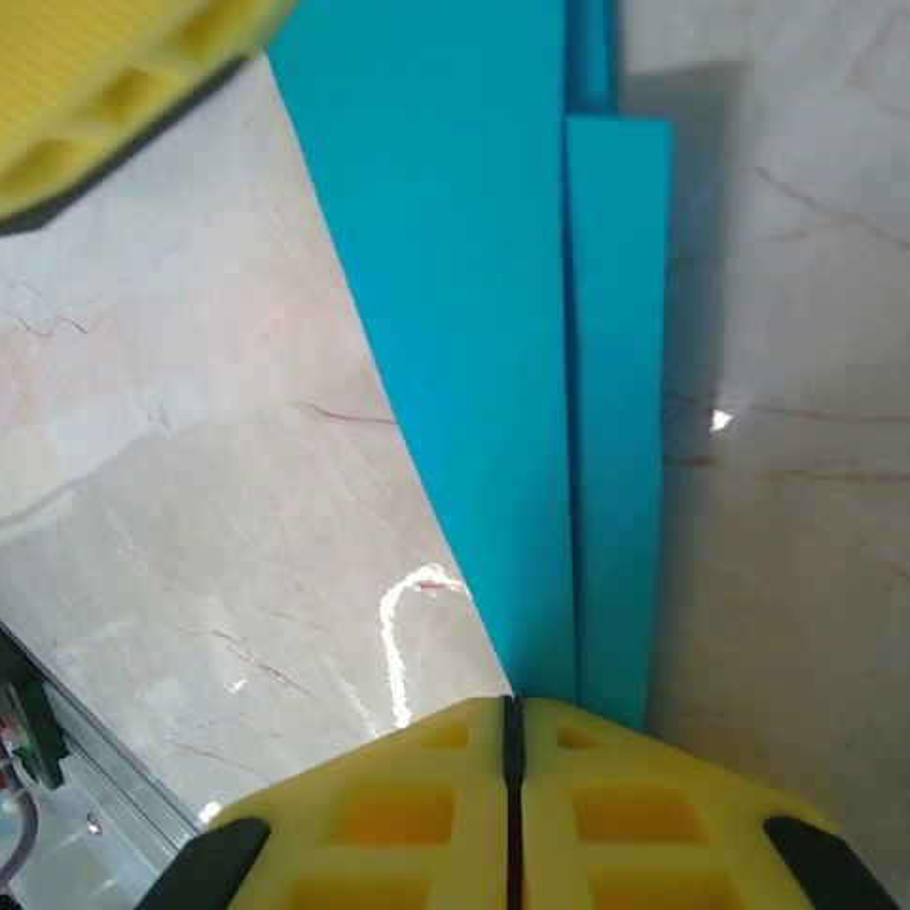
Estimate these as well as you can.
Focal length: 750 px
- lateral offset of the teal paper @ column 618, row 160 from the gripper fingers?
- 8 mm to the right.
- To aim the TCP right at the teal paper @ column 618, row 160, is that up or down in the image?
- Up.
